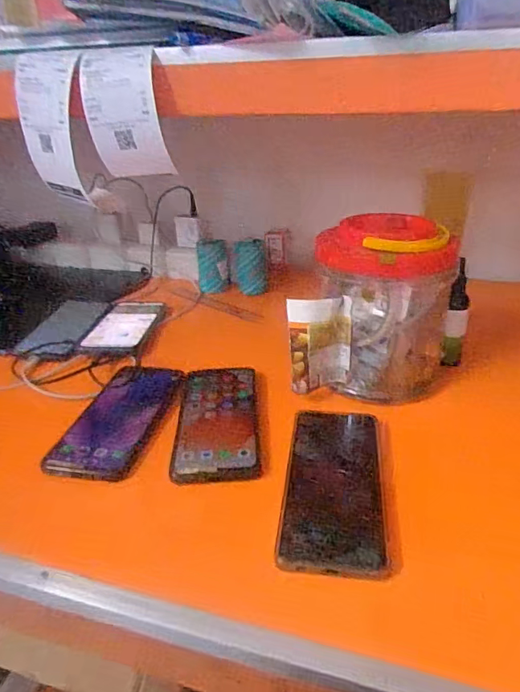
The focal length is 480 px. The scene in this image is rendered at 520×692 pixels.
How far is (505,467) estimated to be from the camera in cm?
50.1

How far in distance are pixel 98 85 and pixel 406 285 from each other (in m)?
0.37

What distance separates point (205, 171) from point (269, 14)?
398mm

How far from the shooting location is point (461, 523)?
50.0cm

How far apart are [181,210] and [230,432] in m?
0.53

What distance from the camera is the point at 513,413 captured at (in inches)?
19.91

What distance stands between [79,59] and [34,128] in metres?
0.10

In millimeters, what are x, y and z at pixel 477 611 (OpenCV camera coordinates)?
(211, 258, 474)

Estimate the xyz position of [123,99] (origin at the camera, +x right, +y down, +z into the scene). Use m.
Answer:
(-0.140, -0.252, 0.490)

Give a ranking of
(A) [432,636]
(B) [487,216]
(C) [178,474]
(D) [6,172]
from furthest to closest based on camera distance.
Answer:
(D) [6,172] → (B) [487,216] → (A) [432,636] → (C) [178,474]

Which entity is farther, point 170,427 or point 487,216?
point 487,216

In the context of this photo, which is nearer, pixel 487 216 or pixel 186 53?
pixel 186 53

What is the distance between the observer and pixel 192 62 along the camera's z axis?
48.1 cm

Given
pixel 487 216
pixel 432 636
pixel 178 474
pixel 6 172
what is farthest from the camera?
pixel 6 172

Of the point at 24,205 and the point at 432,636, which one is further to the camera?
the point at 24,205

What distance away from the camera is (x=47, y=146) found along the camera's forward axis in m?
0.55

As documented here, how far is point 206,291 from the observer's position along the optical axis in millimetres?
808

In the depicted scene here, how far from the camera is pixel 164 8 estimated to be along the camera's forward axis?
1.551 ft

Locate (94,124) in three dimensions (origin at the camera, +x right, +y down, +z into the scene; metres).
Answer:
(-0.175, -0.234, 0.507)

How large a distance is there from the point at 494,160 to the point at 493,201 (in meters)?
0.06

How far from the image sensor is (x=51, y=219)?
1031mm

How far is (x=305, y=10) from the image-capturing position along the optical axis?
1.536 ft

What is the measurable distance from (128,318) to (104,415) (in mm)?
253
